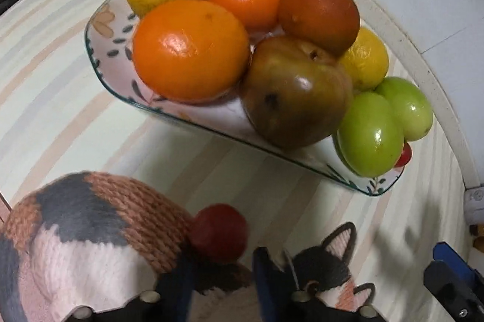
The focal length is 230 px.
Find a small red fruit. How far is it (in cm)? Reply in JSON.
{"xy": [218, 237], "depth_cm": 11.2}
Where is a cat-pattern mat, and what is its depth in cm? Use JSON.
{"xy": [83, 239], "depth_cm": 11.3}
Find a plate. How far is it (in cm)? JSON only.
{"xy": [98, 29], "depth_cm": 10.3}
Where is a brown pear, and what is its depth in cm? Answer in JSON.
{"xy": [295, 94], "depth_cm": 8.9}
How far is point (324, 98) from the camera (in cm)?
8.9
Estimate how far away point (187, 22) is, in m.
0.083
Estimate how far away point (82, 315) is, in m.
0.062
